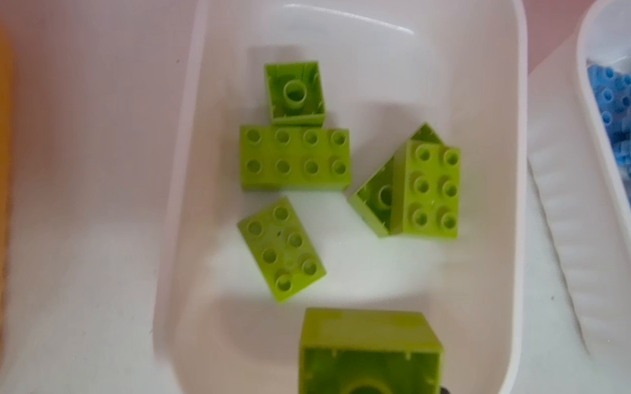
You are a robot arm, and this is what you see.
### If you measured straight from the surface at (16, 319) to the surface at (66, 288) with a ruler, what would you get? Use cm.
Somewhere around 2.7 cm.

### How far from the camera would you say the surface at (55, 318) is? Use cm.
Depth: 18.3 cm.

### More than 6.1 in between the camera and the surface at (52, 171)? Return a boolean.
True

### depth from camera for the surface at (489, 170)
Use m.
That's 0.186 m.

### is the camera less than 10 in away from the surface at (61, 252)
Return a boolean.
True

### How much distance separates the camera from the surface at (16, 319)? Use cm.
The surface at (16, 319) sits about 18.0 cm away.

